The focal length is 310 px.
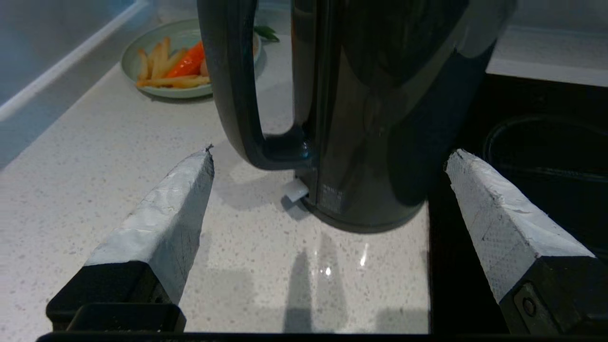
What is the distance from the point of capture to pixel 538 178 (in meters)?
0.320

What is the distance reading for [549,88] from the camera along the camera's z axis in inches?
16.34

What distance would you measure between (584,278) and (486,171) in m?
0.044

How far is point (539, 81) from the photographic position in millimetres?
424

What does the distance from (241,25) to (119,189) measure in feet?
0.886

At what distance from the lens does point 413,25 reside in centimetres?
13.1

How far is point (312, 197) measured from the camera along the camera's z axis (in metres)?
0.271

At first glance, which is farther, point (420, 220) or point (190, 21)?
point (190, 21)

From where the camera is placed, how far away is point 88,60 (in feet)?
1.401

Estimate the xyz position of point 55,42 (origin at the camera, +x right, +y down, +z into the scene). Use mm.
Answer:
(-324, -171, 395)

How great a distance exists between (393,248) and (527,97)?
0.301 m

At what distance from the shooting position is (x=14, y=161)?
348mm

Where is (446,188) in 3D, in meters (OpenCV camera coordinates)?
(0.143, 0.014, 0.312)

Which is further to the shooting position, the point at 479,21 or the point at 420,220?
the point at 420,220

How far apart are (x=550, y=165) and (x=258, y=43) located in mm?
422

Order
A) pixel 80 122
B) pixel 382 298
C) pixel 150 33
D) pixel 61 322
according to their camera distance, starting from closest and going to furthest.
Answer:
pixel 61 322, pixel 382 298, pixel 80 122, pixel 150 33

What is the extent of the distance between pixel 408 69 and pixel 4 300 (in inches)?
13.88

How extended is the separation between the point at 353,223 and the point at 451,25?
0.180 m

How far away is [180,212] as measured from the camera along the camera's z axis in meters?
0.092

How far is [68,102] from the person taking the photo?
1.328ft

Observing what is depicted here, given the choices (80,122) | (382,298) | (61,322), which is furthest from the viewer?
(80,122)

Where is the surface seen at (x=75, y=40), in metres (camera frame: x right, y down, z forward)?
(-0.318, -0.185, 0.420)

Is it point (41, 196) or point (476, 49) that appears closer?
point (476, 49)
